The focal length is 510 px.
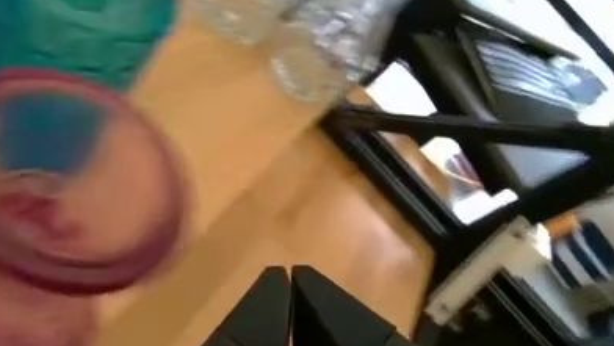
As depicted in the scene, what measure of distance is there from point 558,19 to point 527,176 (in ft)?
2.013

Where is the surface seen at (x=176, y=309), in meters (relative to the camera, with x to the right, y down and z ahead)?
(-0.097, 0.101, 0.361)

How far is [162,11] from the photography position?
0.493 feet

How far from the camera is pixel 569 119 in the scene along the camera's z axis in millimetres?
1140

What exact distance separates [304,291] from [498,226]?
569 mm

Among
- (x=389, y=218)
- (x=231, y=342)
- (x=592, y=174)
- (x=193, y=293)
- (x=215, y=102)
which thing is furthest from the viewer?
(x=389, y=218)

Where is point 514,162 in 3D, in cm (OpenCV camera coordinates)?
(31.3, -1.5, 82.5)

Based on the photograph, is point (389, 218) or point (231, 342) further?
point (389, 218)

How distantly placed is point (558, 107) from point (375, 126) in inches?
26.05

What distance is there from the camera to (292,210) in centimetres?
51.5

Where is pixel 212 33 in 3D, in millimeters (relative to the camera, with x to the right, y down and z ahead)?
(-60, -87, 317)

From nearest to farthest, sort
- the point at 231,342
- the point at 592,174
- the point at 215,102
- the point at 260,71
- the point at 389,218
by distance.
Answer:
1. the point at 231,342
2. the point at 215,102
3. the point at 260,71
4. the point at 592,174
5. the point at 389,218

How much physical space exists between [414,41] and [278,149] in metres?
0.673

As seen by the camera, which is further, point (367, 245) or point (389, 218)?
point (389, 218)

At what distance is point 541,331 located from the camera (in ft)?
2.246

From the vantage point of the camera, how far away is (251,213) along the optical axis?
18.57 inches

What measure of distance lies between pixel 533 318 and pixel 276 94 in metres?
0.532

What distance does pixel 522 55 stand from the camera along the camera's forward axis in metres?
1.061

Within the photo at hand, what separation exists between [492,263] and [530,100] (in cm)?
51.2

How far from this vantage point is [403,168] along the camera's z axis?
0.690 metres

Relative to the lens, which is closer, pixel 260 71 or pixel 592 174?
pixel 260 71

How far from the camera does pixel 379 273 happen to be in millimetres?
558

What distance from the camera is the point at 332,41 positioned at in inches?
12.59
